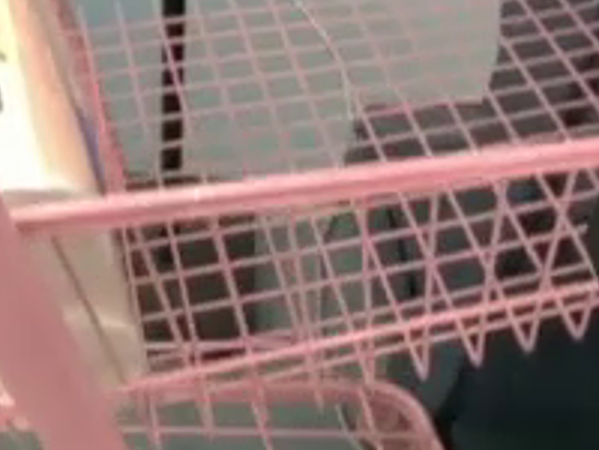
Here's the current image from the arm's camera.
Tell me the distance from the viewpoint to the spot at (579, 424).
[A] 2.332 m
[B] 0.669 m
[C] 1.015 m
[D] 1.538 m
[C]
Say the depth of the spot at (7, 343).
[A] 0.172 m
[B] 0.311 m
[B]
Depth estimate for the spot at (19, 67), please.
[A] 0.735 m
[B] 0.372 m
[B]
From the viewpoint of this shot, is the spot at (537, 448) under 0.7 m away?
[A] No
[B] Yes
[A]
